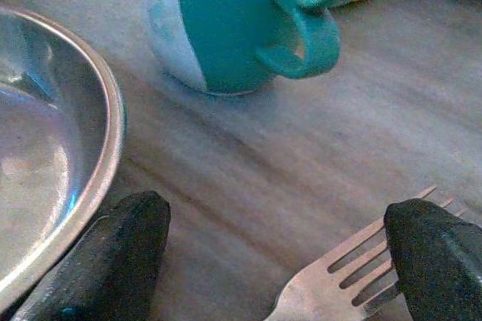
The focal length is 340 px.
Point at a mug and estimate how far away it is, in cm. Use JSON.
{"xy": [223, 46], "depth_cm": 13.7}
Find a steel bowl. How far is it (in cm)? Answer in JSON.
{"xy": [52, 114], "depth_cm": 13.0}
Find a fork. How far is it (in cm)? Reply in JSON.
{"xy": [315, 311], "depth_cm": 10.4}
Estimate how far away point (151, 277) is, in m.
0.083
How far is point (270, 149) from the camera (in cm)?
15.0
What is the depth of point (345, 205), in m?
0.137
